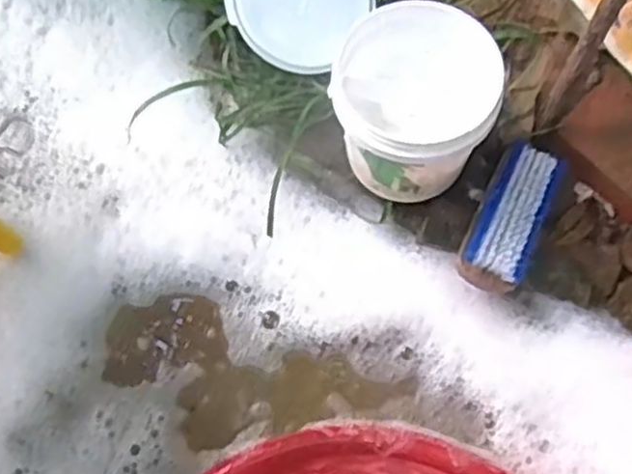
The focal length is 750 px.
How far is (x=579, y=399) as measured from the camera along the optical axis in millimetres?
630

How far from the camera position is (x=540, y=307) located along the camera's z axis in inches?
25.90

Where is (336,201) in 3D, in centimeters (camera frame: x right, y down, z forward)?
(1.9, -3.3, 69.3)

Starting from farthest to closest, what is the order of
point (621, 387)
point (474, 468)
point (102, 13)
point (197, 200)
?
point (102, 13)
point (197, 200)
point (621, 387)
point (474, 468)

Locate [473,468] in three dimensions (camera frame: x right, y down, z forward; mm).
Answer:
(105, 155, 501)

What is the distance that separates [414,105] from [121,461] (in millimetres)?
385

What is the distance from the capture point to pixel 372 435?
1.690ft

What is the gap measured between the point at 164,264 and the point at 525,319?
323 mm

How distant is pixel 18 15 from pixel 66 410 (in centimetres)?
39.9

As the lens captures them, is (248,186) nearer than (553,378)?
No

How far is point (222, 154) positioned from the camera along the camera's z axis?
0.70 meters

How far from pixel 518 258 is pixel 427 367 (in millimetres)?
122

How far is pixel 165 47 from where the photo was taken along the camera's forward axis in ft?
2.45

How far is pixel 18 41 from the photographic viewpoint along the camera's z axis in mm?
756

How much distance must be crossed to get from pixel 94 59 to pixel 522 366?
50.1 centimetres

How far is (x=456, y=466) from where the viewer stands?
0.50m

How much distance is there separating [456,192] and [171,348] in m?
0.29

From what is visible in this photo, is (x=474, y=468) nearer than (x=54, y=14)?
Yes

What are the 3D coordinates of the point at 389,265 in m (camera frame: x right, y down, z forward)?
(0.065, 0.026, 0.663)

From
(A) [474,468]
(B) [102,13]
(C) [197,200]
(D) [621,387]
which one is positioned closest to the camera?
(A) [474,468]

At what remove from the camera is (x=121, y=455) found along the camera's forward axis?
2.086 ft

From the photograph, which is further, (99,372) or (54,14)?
(54,14)

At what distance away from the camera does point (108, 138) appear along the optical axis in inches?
28.47
